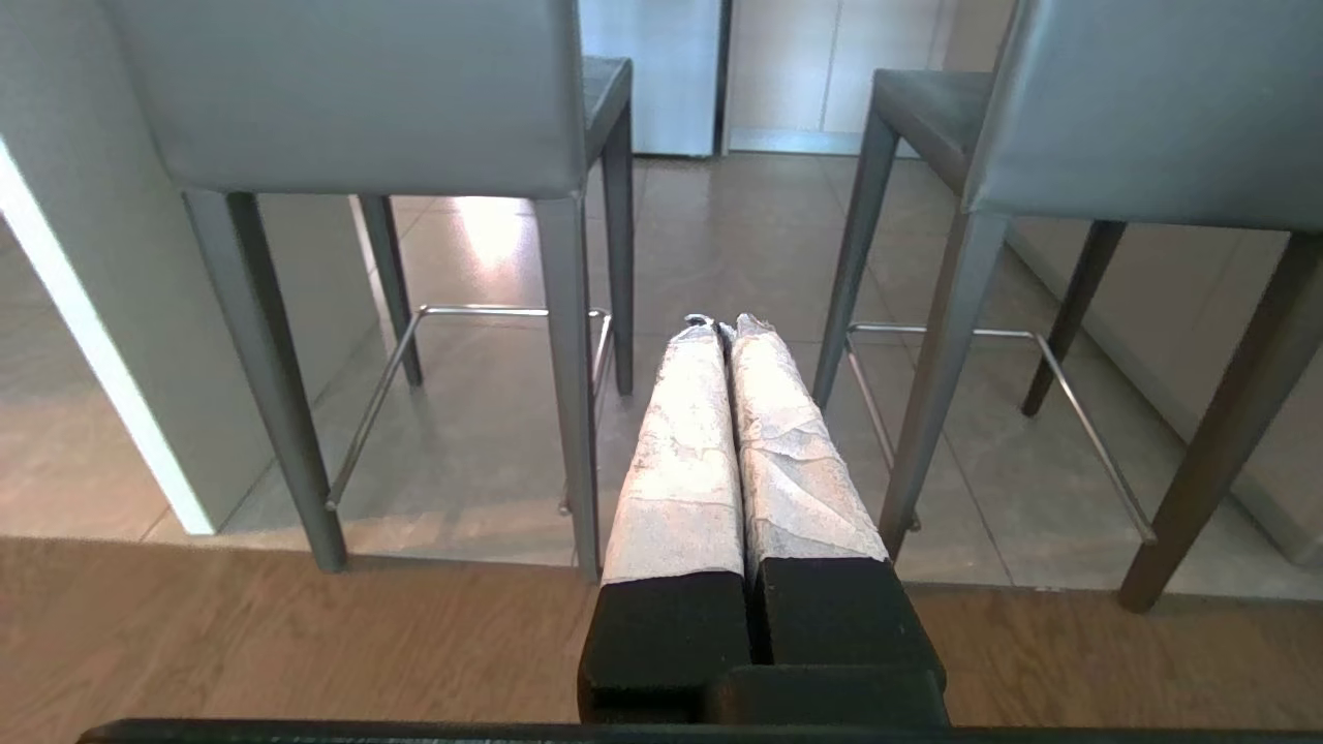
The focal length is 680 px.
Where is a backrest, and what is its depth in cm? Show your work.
Location: (314, 96)
Endpoints: (141, 98), (582, 98)
Apparent size = 582 - 141 = 441 px
Actual size ≈ 37.2 cm
Distance from the camera = focal length × actual size / apparent size = 680 × 37.2 / 441 = 57.4 cm
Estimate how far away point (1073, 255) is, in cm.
147.4
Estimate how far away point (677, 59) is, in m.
2.178
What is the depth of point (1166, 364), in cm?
117.9
